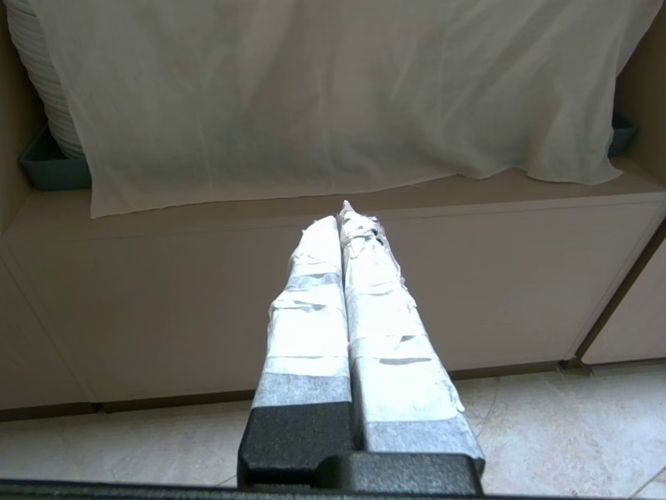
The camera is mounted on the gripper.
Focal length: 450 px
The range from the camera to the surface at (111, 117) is 18.9in.
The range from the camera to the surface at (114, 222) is 19.4in.
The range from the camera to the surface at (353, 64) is 19.4in.
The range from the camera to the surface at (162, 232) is 19.5in.
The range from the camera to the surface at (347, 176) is 21.5in.
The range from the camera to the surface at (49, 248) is 19.2in.
